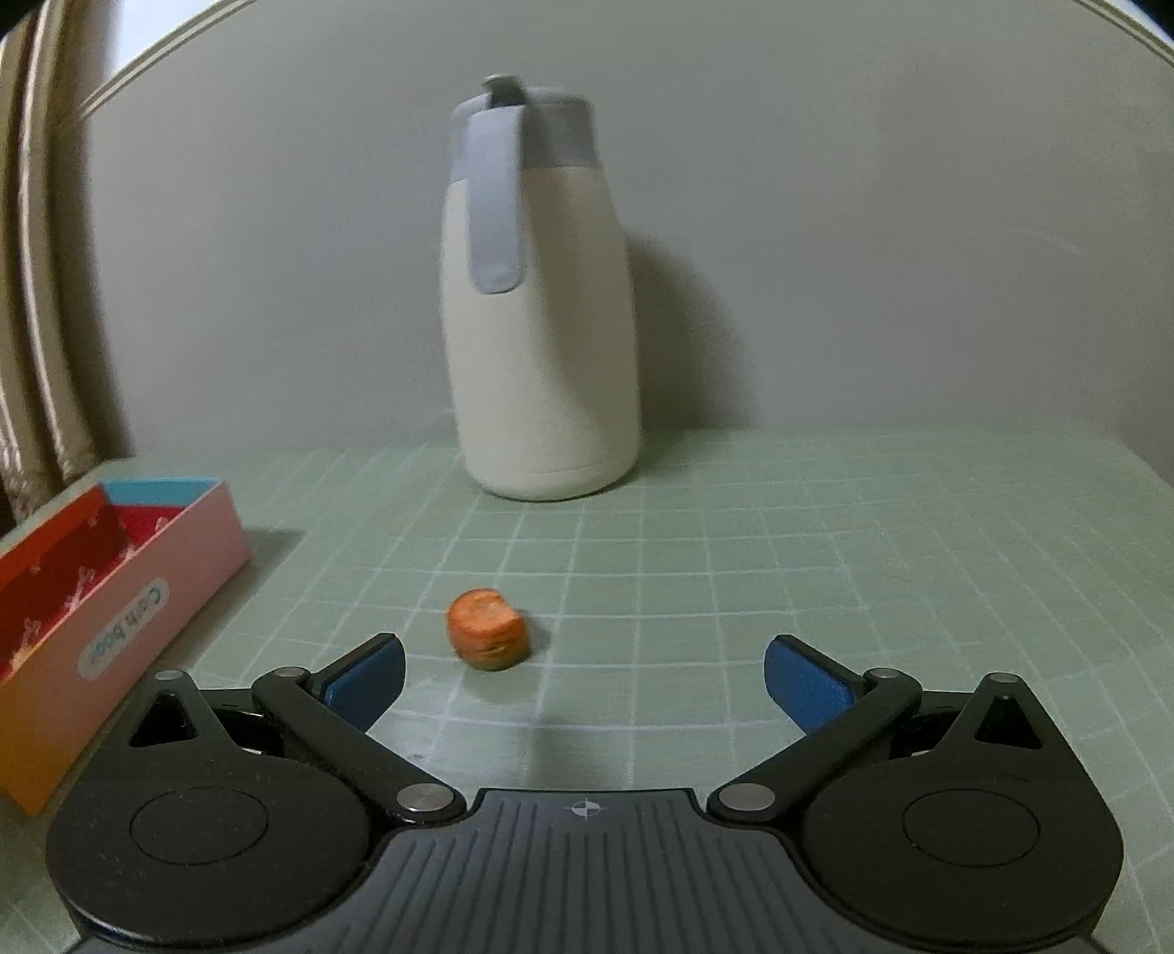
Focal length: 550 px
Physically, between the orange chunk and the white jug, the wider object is the white jug.
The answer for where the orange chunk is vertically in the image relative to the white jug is down.
